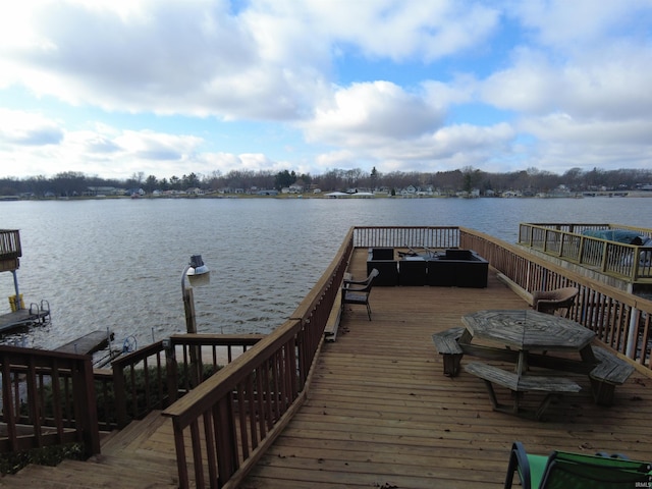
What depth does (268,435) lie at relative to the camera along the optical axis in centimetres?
272

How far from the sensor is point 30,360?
113 inches

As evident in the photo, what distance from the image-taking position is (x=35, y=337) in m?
13.4

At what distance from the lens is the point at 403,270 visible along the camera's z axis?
848 centimetres

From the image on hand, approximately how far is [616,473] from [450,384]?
2419 mm

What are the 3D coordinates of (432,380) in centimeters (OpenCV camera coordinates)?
(115, 147, 398)

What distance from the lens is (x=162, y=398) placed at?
15.4 ft

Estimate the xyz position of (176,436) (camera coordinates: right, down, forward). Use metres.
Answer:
(-0.67, 0.86, 1.66)

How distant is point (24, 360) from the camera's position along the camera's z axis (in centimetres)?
283

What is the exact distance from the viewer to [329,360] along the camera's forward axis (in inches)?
177

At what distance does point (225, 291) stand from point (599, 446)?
16176mm

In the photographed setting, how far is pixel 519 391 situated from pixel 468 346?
91 cm

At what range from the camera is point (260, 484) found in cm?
230

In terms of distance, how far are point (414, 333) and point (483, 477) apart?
121 inches

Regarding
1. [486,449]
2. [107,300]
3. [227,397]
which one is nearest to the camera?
[227,397]

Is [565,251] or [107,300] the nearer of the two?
[565,251]

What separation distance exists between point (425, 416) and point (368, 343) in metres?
1.87

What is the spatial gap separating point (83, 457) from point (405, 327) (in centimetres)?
427

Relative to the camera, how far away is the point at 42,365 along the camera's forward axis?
2.95m

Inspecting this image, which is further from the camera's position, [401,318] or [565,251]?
[565,251]

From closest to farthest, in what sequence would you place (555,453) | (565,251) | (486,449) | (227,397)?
(555,453) → (227,397) → (486,449) → (565,251)

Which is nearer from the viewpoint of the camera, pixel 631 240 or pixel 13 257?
pixel 631 240

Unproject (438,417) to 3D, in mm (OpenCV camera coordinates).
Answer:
(991, 1520, 3238)
